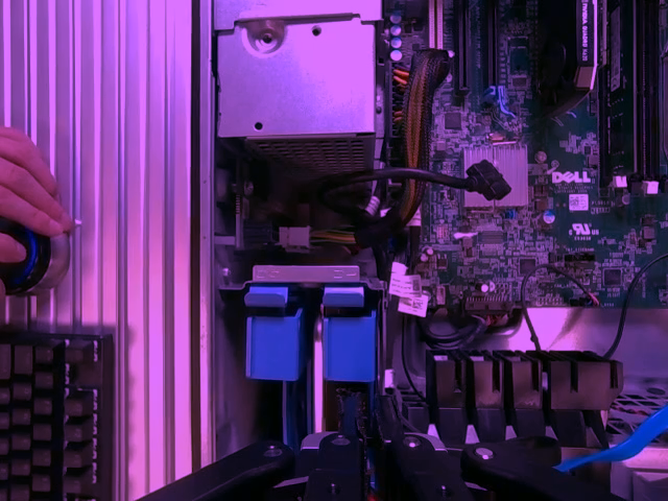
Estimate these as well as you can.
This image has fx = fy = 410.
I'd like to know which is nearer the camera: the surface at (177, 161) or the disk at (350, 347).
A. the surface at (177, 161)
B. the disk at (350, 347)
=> B
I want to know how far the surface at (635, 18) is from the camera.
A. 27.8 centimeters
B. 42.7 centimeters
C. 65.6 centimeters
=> A
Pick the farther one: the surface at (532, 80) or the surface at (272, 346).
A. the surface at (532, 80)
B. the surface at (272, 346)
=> A
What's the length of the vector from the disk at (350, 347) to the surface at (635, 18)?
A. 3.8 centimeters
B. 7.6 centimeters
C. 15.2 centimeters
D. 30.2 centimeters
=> D
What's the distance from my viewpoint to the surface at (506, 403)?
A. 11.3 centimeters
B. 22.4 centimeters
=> B
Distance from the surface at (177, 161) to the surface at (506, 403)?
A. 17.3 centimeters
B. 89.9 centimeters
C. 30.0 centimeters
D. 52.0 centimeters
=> C
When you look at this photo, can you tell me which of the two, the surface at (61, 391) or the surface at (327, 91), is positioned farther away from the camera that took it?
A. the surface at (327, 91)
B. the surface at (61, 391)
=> B
